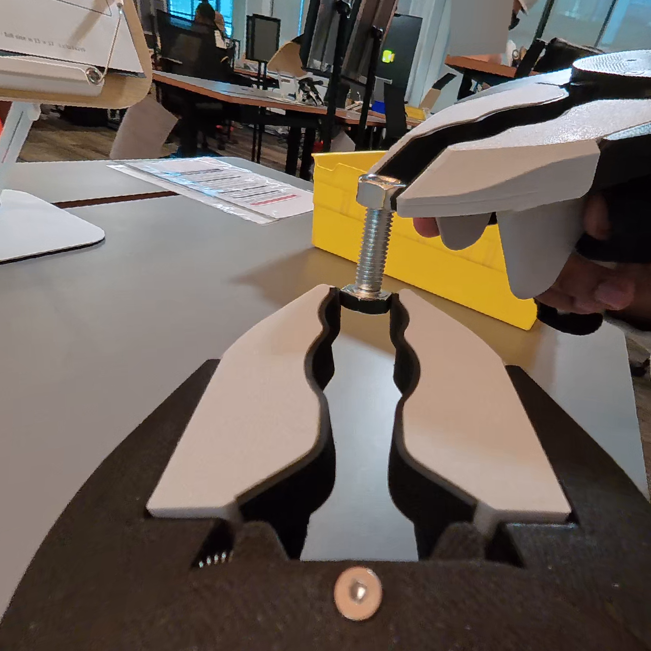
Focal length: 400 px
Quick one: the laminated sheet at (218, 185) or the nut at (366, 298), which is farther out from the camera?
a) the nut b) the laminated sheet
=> b)
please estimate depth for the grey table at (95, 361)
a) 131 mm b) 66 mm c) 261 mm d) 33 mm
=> c)
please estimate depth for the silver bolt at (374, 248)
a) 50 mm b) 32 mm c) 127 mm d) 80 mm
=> c)
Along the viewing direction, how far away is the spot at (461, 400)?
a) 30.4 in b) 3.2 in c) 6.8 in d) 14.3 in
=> b)
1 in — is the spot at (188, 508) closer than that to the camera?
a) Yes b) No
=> b)
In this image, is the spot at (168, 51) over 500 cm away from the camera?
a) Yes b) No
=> b)
